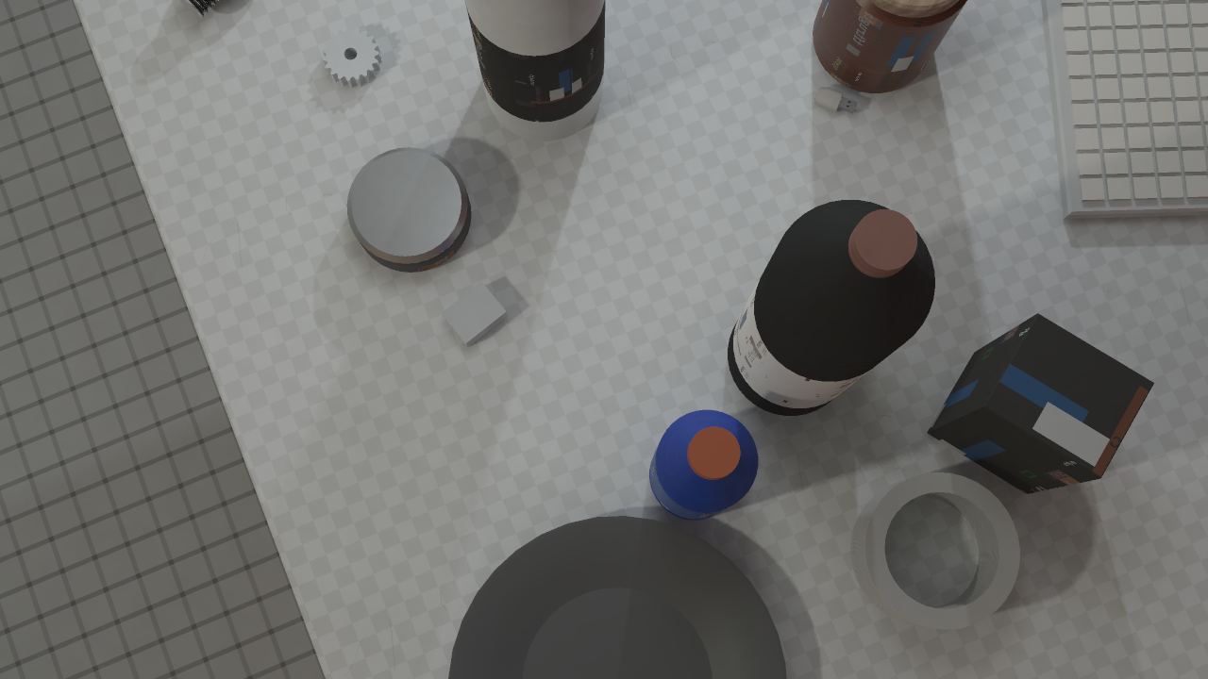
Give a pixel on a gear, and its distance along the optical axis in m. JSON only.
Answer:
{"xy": [350, 48], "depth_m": 0.944}

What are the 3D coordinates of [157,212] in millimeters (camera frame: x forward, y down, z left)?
(933, -92, 325)

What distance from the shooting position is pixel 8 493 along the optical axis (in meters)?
1.788

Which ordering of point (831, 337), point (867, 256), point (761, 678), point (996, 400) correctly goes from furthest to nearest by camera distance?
1. point (761, 678)
2. point (996, 400)
3. point (831, 337)
4. point (867, 256)

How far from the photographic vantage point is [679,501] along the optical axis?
786mm

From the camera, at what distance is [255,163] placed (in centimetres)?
94.0

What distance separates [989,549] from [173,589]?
1255mm

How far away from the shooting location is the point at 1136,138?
3.053 feet

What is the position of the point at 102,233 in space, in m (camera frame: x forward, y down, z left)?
(1.859, -0.154, 0.727)

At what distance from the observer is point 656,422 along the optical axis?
906mm

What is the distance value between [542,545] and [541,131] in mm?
295

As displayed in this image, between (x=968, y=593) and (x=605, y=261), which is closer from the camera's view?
(x=968, y=593)

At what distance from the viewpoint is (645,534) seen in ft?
2.866

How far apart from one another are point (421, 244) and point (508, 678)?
0.993 feet

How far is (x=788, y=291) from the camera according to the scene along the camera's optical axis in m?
0.675

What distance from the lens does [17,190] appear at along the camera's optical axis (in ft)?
6.137

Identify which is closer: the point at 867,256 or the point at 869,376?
the point at 867,256

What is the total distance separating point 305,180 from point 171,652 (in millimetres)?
1044

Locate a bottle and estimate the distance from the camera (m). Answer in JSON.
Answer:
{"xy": [830, 306], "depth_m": 0.654}
